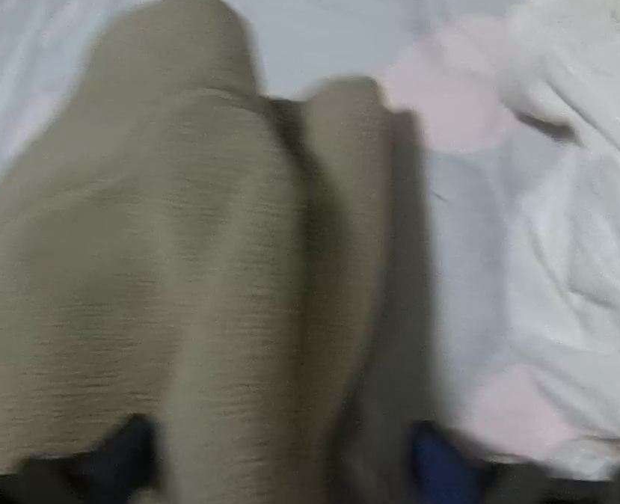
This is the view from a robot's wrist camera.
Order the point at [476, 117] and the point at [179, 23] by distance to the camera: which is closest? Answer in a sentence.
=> Between the point at [179, 23] and the point at [476, 117], the nearer to the camera turns out to be the point at [179, 23].
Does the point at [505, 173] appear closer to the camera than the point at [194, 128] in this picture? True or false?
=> false
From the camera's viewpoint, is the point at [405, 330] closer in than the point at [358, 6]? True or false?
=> true
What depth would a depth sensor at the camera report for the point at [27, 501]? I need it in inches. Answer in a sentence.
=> Judging by eye, the point at [27, 501] is 2.9 inches from the camera.
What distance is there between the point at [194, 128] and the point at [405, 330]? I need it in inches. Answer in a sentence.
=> The segment joining the point at [194, 128] and the point at [405, 330] has a length of 3.7 inches.
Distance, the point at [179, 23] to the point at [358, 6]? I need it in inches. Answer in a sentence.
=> The 3D distance between the point at [179, 23] and the point at [358, 6] comes to 5.0 inches.
